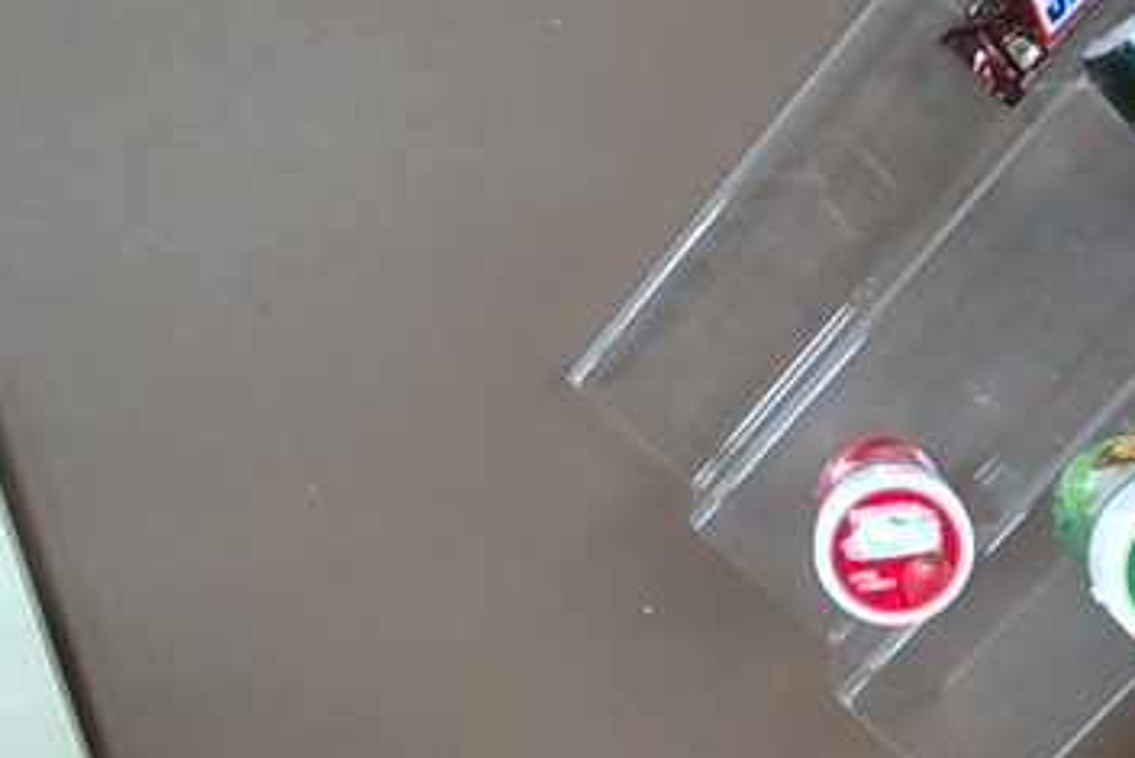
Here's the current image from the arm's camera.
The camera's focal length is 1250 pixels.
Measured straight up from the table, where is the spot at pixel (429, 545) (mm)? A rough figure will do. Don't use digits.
Zero millimetres.

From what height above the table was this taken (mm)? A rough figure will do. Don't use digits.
Five hundred eighty-six millimetres.

